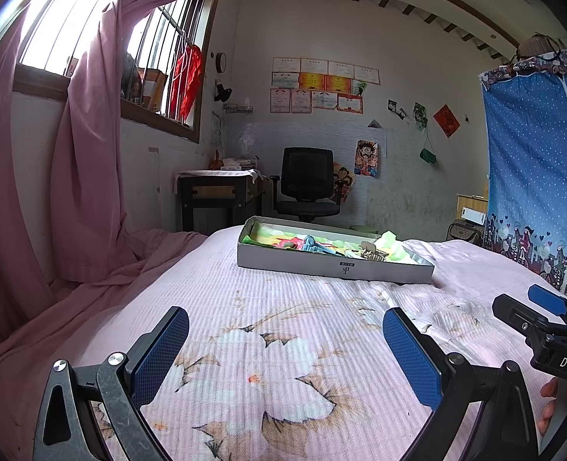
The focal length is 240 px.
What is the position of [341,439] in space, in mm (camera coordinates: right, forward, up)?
(33, 91, -119)

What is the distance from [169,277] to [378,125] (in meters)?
2.48

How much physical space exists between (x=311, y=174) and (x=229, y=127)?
0.96m

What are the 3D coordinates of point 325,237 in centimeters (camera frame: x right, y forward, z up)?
(10.5, 58.9, -1.8)

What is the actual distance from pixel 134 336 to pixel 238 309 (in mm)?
111

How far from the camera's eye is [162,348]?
7.7 cm

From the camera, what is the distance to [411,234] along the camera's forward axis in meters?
2.40

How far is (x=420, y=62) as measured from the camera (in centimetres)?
194.7

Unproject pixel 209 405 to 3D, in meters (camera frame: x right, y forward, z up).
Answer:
(-0.048, 0.114, -0.111)

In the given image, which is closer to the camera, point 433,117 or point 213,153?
point 213,153

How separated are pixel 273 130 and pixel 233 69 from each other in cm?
85.8

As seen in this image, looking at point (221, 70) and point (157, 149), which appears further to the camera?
point (221, 70)

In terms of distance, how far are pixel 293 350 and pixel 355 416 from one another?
0.07 metres

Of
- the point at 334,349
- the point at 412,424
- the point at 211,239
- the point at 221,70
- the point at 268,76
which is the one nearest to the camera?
the point at 412,424

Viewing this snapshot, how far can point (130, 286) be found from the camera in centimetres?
49.8

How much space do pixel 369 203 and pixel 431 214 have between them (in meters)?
0.82

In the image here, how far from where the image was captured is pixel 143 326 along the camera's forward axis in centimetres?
18.7

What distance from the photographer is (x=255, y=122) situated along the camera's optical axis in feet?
7.08

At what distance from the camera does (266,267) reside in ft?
1.13

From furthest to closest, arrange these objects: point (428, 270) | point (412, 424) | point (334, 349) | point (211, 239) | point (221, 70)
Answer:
point (221, 70) > point (211, 239) > point (428, 270) > point (334, 349) > point (412, 424)

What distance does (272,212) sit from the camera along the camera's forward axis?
92.14 inches

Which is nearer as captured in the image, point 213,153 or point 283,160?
point 213,153

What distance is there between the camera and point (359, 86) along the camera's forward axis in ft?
6.79
